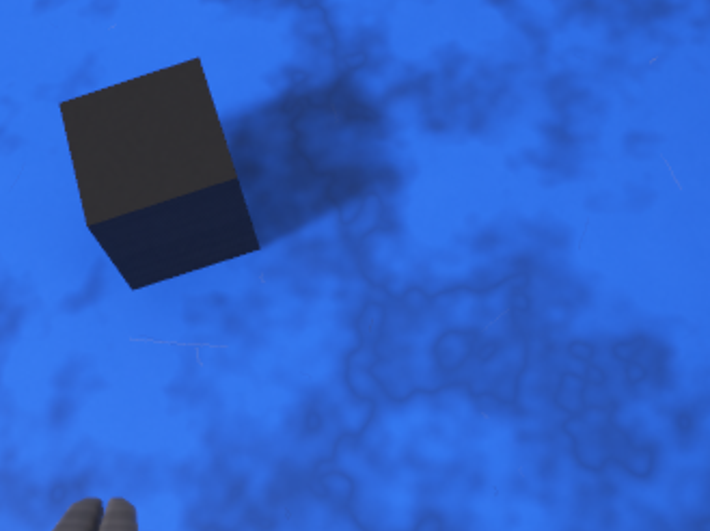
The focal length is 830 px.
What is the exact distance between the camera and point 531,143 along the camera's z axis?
23.7 centimetres

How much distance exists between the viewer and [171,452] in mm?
203

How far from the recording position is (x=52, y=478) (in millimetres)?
201

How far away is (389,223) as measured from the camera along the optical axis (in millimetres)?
229

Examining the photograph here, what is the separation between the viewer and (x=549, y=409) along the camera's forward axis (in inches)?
8.06

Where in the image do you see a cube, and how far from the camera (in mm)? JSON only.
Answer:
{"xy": [158, 175], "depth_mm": 195}
